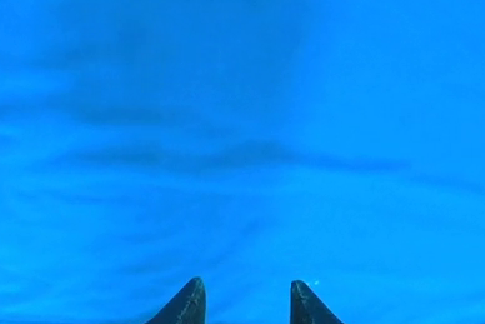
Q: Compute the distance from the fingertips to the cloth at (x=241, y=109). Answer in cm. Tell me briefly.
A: Estimated at 9.1 centimeters.
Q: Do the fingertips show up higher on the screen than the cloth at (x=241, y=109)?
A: No.
